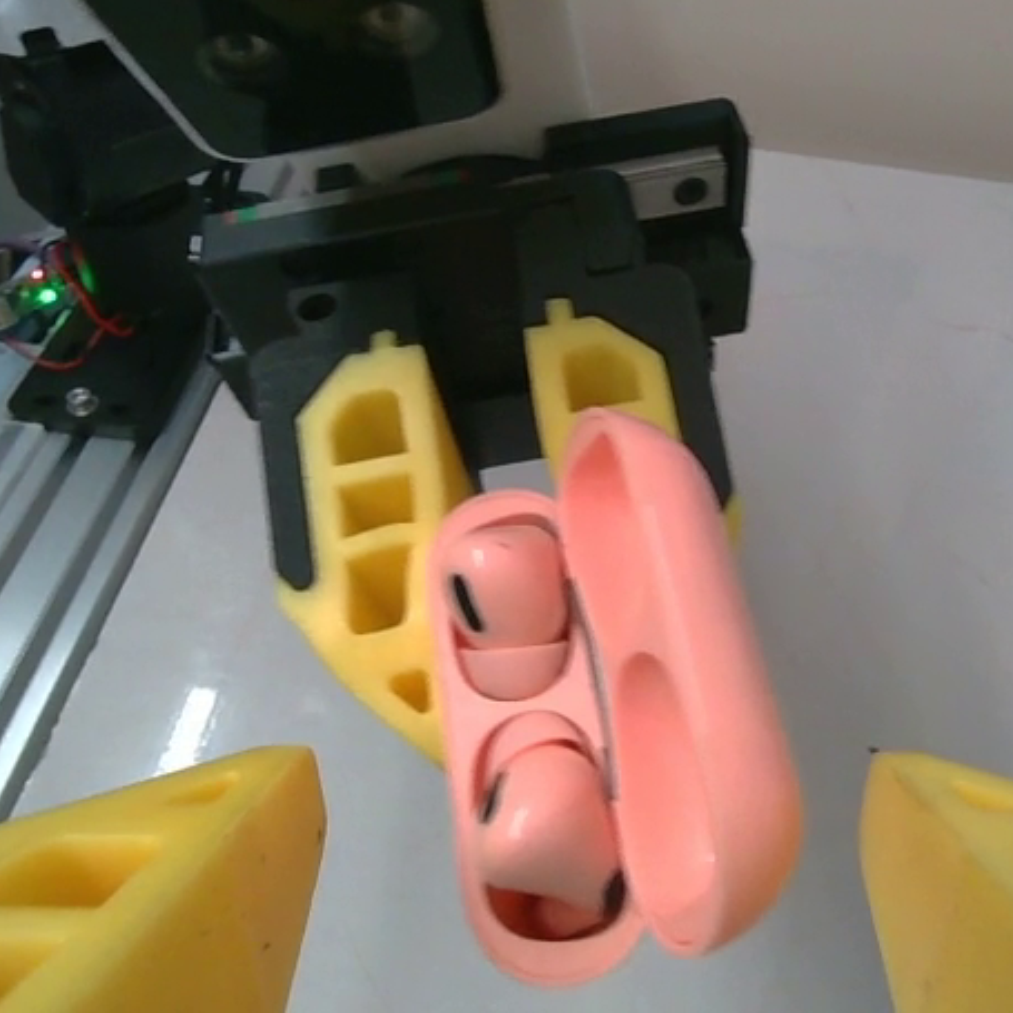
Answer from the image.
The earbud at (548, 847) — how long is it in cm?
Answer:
2.1 cm
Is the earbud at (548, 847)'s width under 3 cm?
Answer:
yes
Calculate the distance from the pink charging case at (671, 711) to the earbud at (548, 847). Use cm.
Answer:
1.8 cm
